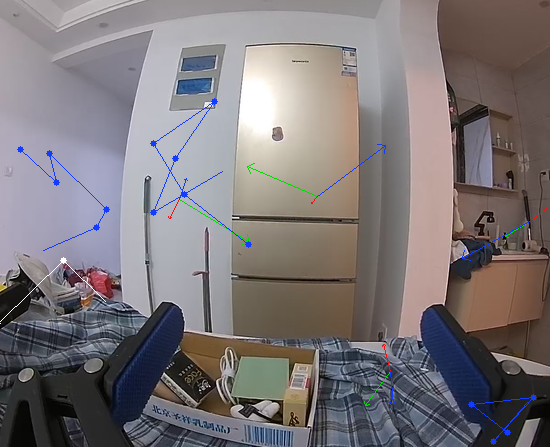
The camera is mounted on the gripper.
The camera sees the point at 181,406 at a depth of 238 mm.
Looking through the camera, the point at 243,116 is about 1165 mm away.
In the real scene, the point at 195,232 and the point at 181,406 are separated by 1535 mm, point to point.
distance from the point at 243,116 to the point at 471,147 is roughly 1647 mm
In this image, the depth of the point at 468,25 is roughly 1212 mm.
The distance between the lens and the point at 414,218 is 1184 mm.
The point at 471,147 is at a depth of 1659 mm.
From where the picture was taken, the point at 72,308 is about 512 mm away.
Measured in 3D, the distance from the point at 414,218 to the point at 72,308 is 1317 mm.
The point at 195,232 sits 1716 mm from the camera.
